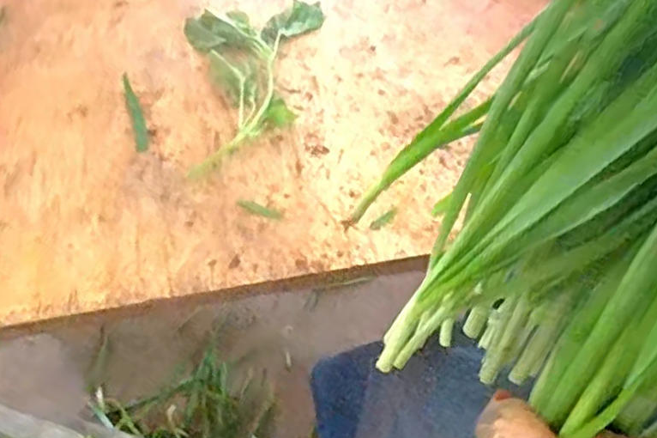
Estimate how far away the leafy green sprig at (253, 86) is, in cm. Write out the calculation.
Opposite edges: (205, 9), (205, 170)
Actual size ≈ 11.2 cm
Size in pixels = 170 - 9 = 161 px
Focal length ≈ 660 px
Distance from the camera = focal length · actual size / size in pixels = 660 · 11.2 / 161 = 45.9 cm
